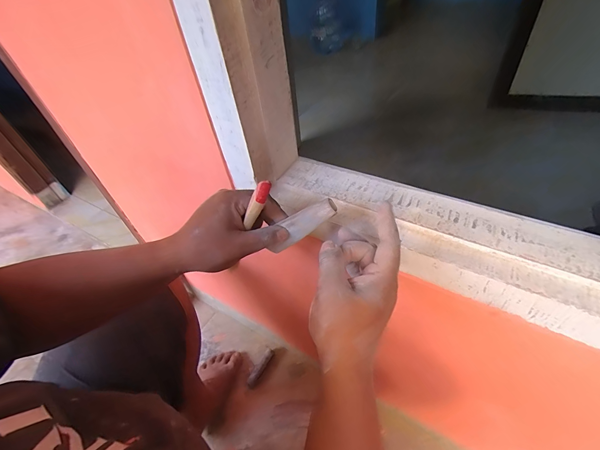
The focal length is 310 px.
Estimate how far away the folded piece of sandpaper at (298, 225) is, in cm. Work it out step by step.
Opposite edges: (268, 248), (336, 209)
Physical size ~ 8.7 cm
Size in pixels = sqrt((336 - 268)**2 + (248 - 209)**2) = 78 px
Depth = focal length * physical size / size in pixels = 310 * 8.7 / 78 = 34.6 cm
